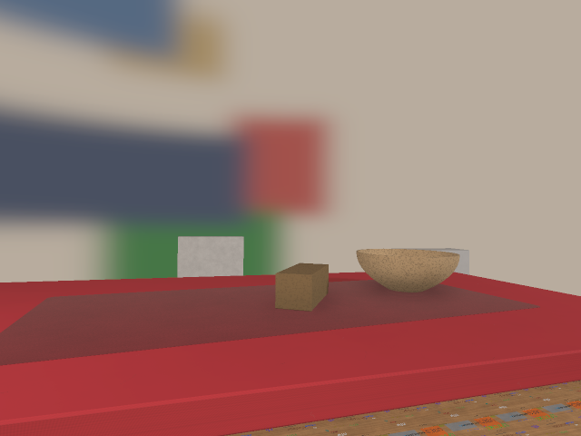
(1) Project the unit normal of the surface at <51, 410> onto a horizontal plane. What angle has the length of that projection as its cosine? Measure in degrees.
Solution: Roughly 89°
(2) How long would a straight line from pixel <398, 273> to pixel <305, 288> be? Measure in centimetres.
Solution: Roughly 19 centimeters
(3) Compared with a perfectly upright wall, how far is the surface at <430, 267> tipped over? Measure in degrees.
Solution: Roughly 20°
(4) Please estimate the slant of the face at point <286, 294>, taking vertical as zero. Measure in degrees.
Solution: Roughly 0°
